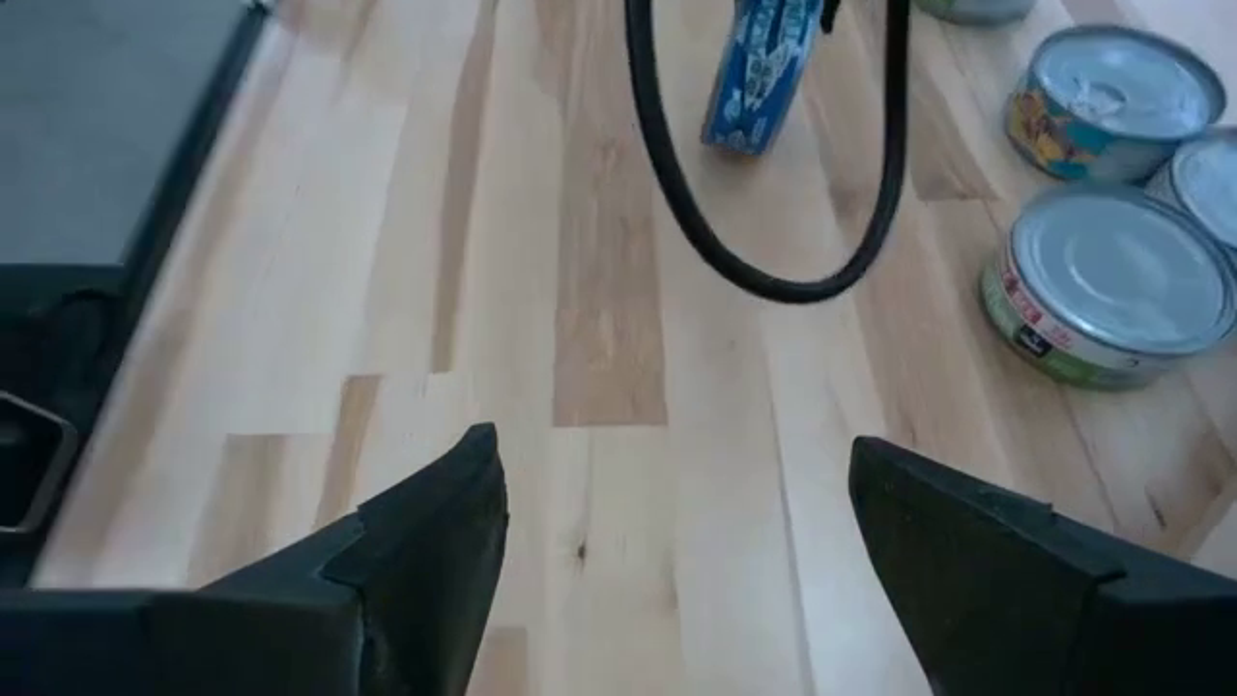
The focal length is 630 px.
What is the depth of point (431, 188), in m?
0.32
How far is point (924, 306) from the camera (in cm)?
28.1
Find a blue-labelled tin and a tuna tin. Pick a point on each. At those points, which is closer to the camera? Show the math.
Blue-labelled tin: at (766, 55), depth ~ 28.2 cm
Tuna tin: at (1106, 283), depth ~ 24.9 cm
Compare the depths: 24.9 < 28.2
Answer: tuna tin
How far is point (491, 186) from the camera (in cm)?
32.1
